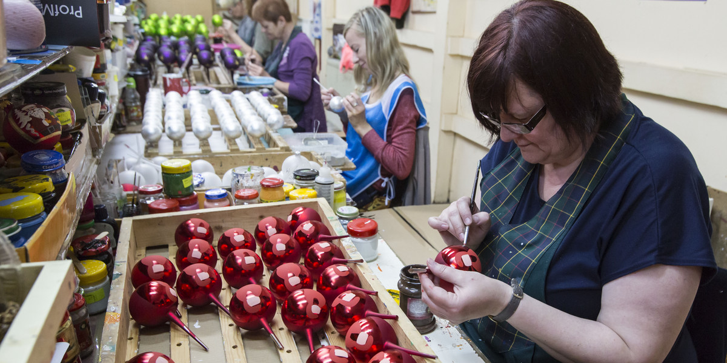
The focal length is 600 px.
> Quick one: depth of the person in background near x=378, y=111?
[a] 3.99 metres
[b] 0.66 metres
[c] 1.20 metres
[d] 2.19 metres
d
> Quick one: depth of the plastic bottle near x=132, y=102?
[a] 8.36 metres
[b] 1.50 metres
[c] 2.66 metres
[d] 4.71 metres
c
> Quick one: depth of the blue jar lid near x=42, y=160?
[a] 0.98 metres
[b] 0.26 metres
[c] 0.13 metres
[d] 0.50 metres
a
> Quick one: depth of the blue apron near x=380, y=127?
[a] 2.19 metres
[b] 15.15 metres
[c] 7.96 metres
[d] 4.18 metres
a
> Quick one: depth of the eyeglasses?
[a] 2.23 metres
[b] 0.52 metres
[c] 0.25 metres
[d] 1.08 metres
d
